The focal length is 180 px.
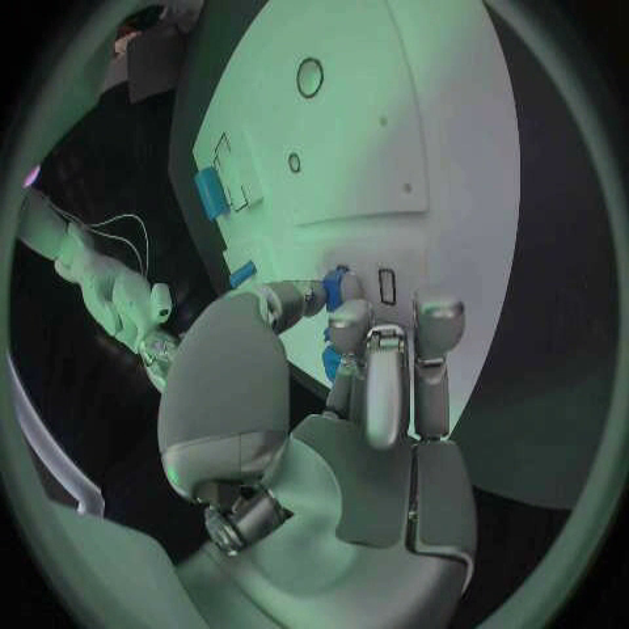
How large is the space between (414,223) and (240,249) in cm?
25.1

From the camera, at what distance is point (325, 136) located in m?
0.090

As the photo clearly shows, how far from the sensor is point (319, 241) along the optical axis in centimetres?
14.6

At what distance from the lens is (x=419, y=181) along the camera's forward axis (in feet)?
0.234

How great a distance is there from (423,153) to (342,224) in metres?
0.068

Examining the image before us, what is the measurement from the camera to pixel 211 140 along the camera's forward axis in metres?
0.175

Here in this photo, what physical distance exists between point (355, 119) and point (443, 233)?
70 mm

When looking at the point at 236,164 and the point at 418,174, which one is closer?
the point at 418,174

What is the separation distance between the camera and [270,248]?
20.3 cm

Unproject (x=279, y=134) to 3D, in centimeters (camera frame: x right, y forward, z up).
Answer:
(-2.9, 10.9, 11.1)

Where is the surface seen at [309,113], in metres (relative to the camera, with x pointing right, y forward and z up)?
(-0.005, 0.086, 0.103)

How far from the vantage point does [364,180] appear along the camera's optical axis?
9.0 centimetres

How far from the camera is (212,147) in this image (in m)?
0.180

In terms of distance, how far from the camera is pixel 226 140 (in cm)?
13.4

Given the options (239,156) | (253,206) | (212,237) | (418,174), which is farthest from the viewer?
(212,237)

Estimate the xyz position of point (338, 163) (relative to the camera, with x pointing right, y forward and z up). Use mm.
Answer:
(13, 94, 74)

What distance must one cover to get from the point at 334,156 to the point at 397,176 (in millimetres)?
41

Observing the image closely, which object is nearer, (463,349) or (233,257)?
(463,349)

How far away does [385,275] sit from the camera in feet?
0.376

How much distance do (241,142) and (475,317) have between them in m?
0.230

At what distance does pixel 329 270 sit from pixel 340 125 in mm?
91

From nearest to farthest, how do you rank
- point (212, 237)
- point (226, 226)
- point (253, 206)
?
point (253, 206) → point (226, 226) → point (212, 237)

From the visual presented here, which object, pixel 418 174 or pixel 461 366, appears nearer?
pixel 418 174
